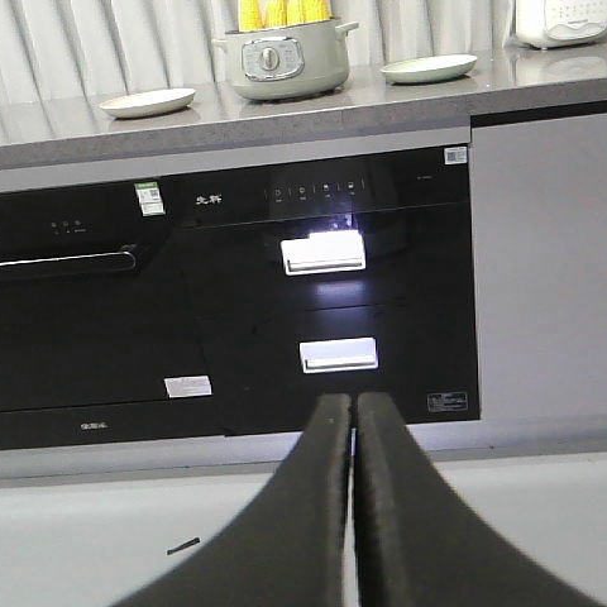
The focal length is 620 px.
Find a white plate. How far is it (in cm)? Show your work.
Position in the image: (410, 76)
Opposite edges: (384, 73), (473, 65)
Size in pixels = sqrt((473 - 384)^2 + (73 - 65)^2) = 89 px
Real size: about 17.4 cm
Distance = focal length * real size / size in pixels = 620 * 17.4 / 89 = 121.2 cm
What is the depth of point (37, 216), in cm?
123.3
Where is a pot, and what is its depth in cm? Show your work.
Position in the image: (286, 62)
Opposite edges: (226, 68), (346, 53)
Size in pixels = sqrt((346 - 226)^2 + (68 - 53)^2) = 121 px
Real size: about 24.1 cm
Distance = focal length * real size / size in pixels = 620 * 24.1 / 121 = 123.5 cm
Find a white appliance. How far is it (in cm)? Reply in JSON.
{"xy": [548, 24], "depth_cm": 141.5}
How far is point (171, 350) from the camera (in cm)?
135.8
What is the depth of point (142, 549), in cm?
131.4
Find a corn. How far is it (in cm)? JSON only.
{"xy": [247, 22], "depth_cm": 128.0}
